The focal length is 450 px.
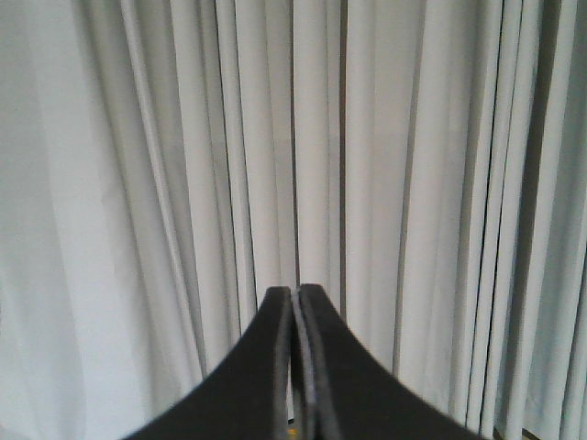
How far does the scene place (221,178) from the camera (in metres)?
1.033

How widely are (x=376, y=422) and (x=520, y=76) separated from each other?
3.319 ft

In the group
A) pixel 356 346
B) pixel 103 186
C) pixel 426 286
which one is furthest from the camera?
pixel 426 286

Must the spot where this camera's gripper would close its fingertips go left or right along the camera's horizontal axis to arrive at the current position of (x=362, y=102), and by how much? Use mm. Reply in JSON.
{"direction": "right", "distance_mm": 138}

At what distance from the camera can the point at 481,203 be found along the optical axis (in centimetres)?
100.1

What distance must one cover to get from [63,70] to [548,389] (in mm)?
1321

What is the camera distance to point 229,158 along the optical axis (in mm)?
975

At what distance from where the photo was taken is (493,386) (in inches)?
44.54

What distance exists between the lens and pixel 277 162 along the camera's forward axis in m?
1.010

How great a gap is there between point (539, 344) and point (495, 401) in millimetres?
189

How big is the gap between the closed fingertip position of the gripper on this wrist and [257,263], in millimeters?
932

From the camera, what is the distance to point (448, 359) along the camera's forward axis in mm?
1172

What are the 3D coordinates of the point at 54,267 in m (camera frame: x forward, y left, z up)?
(0.960, 0.509, -0.129)

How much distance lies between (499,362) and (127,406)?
874 millimetres

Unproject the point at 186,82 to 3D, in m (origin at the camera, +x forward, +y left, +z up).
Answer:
(0.926, 0.224, 0.251)

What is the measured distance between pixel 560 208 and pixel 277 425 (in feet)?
3.697

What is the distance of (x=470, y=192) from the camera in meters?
1.008

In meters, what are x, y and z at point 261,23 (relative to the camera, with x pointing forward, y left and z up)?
(0.899, 0.068, 0.361)

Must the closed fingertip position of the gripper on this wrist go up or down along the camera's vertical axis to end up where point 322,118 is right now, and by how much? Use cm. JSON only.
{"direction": "up", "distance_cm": 21.5}

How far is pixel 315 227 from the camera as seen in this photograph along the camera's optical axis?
104.0cm

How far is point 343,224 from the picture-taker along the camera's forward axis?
108.3 cm

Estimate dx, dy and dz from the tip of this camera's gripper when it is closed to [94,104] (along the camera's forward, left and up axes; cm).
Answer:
(75.2, 38.8, 22.4)

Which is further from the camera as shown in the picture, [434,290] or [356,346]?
[434,290]

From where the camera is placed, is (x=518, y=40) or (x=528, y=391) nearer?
(x=518, y=40)

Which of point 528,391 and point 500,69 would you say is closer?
point 500,69

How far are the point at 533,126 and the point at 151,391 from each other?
102.3cm

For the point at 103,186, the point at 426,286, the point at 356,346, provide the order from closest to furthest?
the point at 356,346 → the point at 103,186 → the point at 426,286
